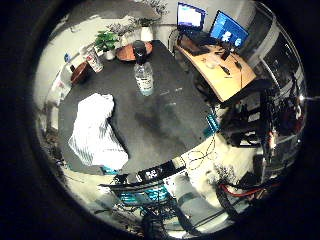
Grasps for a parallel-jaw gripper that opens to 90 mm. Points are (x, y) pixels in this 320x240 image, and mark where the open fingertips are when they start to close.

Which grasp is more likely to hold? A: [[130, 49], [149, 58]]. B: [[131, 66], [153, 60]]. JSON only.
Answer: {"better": "A", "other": "misses"}

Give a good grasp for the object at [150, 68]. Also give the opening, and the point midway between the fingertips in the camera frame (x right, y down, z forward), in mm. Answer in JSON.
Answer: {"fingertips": [[130, 56], [150, 52]], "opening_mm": 58, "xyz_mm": [-82, -131, 180]}

